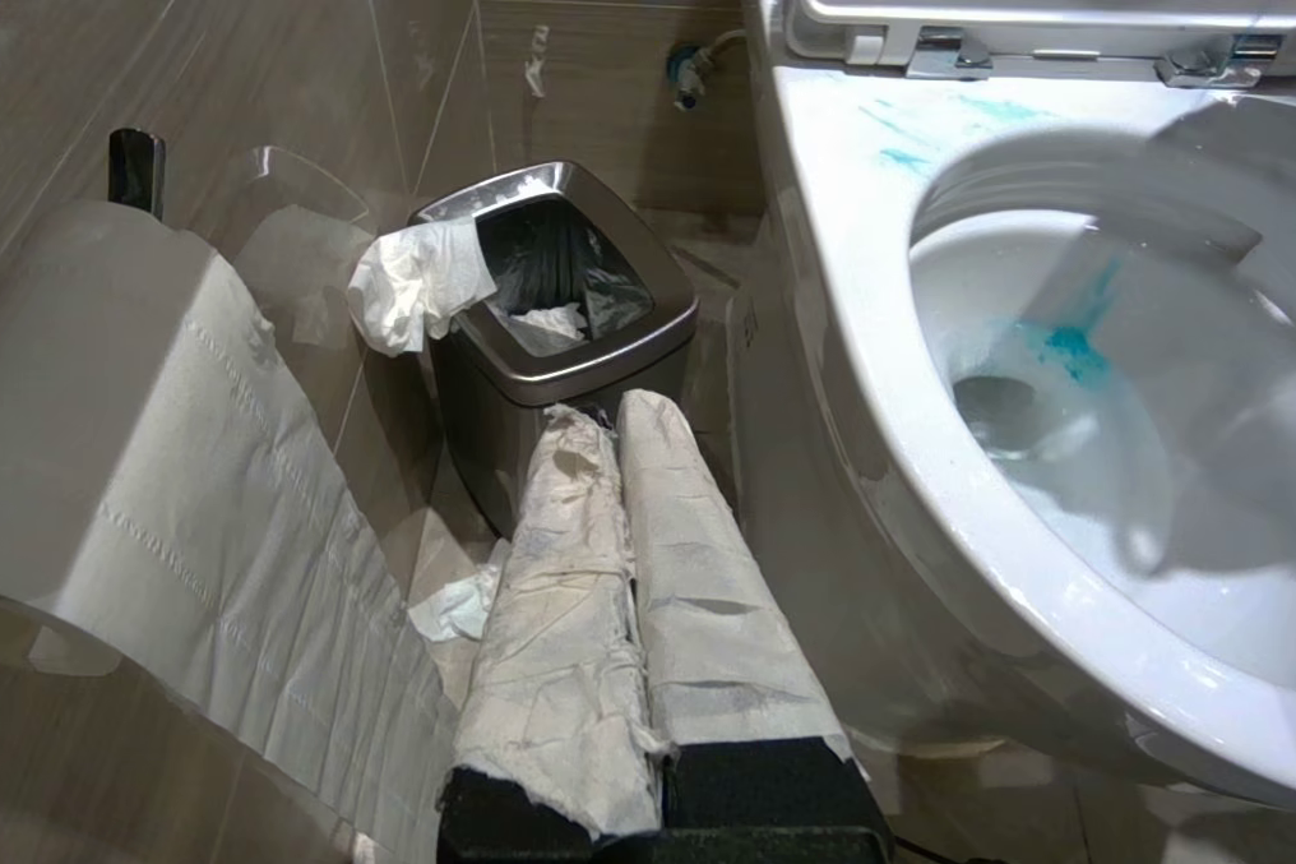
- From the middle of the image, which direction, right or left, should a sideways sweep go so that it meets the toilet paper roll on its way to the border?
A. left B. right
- A
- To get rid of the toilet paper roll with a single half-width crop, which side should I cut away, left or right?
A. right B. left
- B
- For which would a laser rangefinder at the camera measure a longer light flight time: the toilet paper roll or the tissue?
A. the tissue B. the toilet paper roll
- A
